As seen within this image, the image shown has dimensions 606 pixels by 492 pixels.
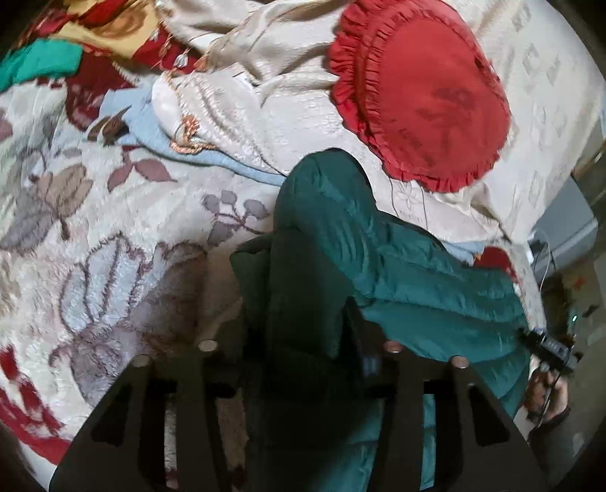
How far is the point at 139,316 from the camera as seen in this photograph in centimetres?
12.0

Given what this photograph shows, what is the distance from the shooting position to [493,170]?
0.436 metres

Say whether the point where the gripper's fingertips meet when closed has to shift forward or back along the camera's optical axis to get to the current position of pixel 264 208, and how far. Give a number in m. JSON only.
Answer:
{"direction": "forward", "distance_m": 0.105}

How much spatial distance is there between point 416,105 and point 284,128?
20.8 centimetres

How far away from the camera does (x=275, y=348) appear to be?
0.280 feet

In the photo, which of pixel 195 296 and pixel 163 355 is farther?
pixel 195 296

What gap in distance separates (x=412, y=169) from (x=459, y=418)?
427 mm

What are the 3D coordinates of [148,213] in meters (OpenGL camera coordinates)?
(-0.129, 0.030, -0.167)

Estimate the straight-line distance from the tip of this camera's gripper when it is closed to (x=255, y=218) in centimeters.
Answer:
11.8

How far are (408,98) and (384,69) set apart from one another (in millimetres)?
58

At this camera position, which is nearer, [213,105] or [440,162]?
[213,105]

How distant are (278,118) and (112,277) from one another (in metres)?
0.287

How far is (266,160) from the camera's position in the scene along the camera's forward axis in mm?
256

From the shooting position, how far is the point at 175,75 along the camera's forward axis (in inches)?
8.39

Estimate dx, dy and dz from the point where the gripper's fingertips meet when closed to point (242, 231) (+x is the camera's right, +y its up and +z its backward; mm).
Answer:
(-51, 50, -73)

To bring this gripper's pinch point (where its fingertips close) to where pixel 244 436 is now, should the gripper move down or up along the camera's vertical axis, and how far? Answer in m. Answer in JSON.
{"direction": "down", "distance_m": 0.091}

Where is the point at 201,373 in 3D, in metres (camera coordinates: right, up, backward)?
(-0.032, -0.040, -0.062)

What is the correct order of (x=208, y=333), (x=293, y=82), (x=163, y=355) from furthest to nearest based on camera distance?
(x=293, y=82) → (x=208, y=333) → (x=163, y=355)

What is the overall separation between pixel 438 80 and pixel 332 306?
1.209ft

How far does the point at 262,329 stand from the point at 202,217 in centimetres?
12.3

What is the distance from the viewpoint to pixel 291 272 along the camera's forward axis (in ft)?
0.354

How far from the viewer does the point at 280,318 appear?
0.093 metres

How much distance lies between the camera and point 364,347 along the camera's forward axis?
7.7 cm

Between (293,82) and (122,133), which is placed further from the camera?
(293,82)

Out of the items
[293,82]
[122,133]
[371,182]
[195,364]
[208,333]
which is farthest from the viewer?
[371,182]

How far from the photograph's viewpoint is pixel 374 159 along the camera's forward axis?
1.190ft

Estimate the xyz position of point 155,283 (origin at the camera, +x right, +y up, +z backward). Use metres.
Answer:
(-0.099, -0.024, -0.136)
